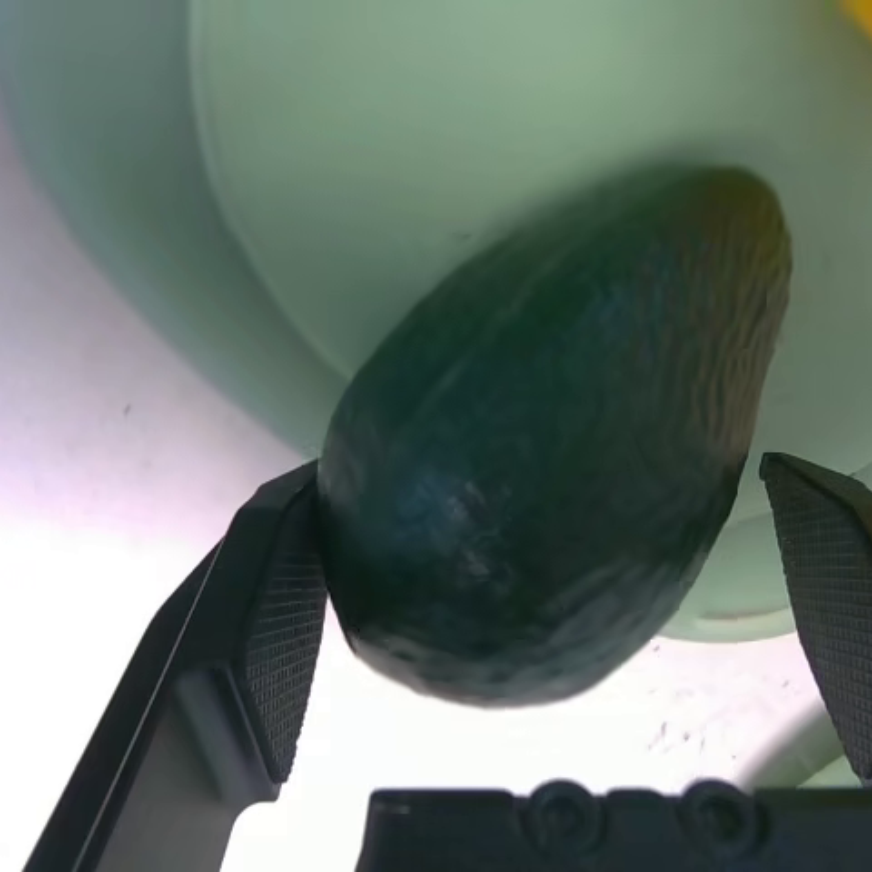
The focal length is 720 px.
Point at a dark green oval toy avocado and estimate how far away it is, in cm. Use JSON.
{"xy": [551, 436], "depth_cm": 9.3}
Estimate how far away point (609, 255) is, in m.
0.101
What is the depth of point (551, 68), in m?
0.116
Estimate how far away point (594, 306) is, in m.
0.097
